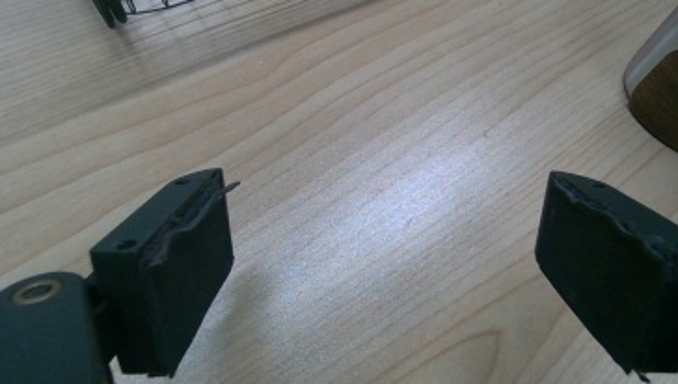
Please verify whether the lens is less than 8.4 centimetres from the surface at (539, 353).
Nope.
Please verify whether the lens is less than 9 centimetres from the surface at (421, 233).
Nope.
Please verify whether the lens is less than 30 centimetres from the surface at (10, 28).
Yep.
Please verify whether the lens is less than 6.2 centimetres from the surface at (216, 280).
Nope.
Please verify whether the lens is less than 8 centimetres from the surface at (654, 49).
Nope.
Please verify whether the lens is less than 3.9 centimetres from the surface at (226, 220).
Nope.
